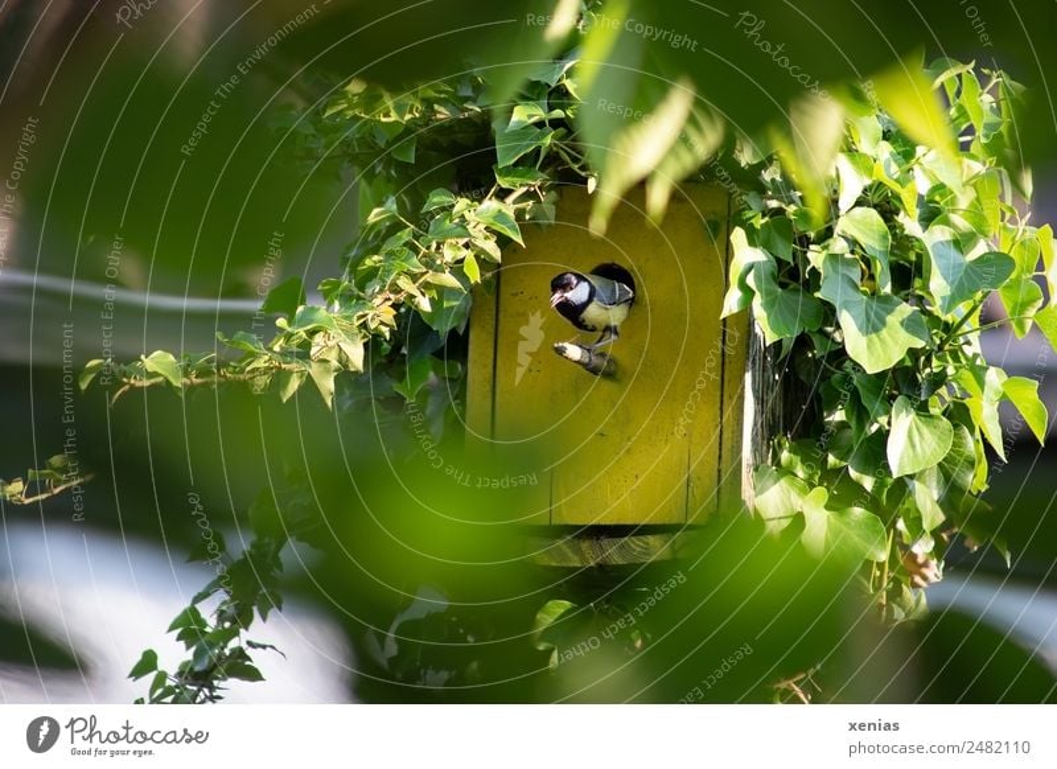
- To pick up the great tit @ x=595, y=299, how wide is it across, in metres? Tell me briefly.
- roughly 0.06 m
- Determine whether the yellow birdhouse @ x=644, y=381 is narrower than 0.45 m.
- Yes
